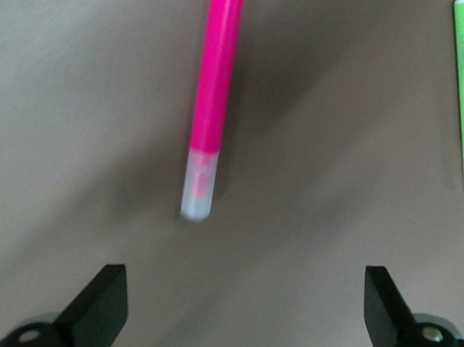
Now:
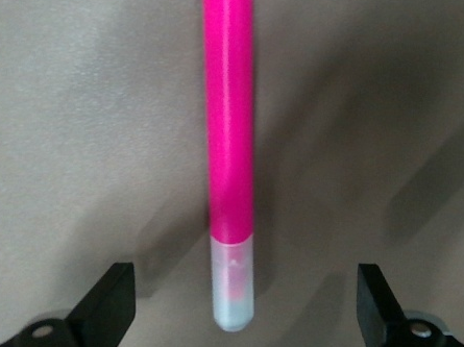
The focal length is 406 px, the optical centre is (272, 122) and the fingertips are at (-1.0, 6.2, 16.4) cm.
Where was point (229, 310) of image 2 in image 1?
[195, 203]
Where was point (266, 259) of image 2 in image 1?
[222, 180]
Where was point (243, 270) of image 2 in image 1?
[209, 177]
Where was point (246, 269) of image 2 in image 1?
[210, 177]
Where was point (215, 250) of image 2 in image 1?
[191, 158]
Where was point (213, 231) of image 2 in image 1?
[192, 144]
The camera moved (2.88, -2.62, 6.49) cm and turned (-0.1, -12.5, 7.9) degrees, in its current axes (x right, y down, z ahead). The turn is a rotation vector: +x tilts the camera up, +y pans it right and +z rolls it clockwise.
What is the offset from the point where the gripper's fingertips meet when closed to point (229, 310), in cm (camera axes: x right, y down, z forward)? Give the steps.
Same point in image 1: (195, 203)
Lens distortion: small
With the camera's turn undone = (195, 203) rotated by (0.1, 12.5, -7.9) degrees = (296, 205)
Shift in y = 205 - 310 = -105 px
Pixels from centre = 205 - 122 = 83 px
Depth = (focal length · move down - pixels from centre · move ahead) / shift = (406 · (-2.62) - 83 · 6.49) / (-105) = (-1063.72 - 538.67) / (-105) = -1602.39 / (-105) = 15.3 cm
Right of the camera = (x - centre x) · depth / focal length = (229 - 272) · 15.3 / 406 = -1.6 cm
Down from the camera = (y - centre y) · depth / focal length = (310 - 122) · 15.3 / 406 = 7.1 cm
From the fingertips = (right, down, depth) - fingertips = (-1.6, 7.1, 15.3) - (-1.0, 6.2, 16.4) = (-0.6, 0.9, -1.1) cm
Would the fingertips close on that exact spot? yes
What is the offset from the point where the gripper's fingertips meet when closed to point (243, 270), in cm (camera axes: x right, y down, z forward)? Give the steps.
Same point in image 1: (209, 177)
Lens distortion: small
With the camera's turn undone = (209, 177) rotated by (0.1, 12.5, -7.9) degrees = (306, 178)
Shift in y = 178 - 270 = -92 px
Pixels from centre = 178 - 122 = 56 px
Depth = (focal length · move down - pixels from centre · move ahead) / shift = (406 · (-2.62) - 56 · 6.49) / (-92) = (-1063.72 - 363.44) / (-92) = -1427.16 / (-92) = 15.5 cm
Right of the camera = (x - centre x) · depth / focal length = (243 - 272) · 15.5 / 406 = -1.1 cm
Down from the camera = (y - centre y) · depth / focal length = (270 - 122) · 15.5 / 406 = 5.7 cm
From the fingertips = (right, down, depth) - fingertips = (-1.1, 5.7, 15.5) - (-1.0, 6.2, 16.4) = (-0.1, -0.5, -0.9) cm
Would the fingertips close on that exact spot? yes
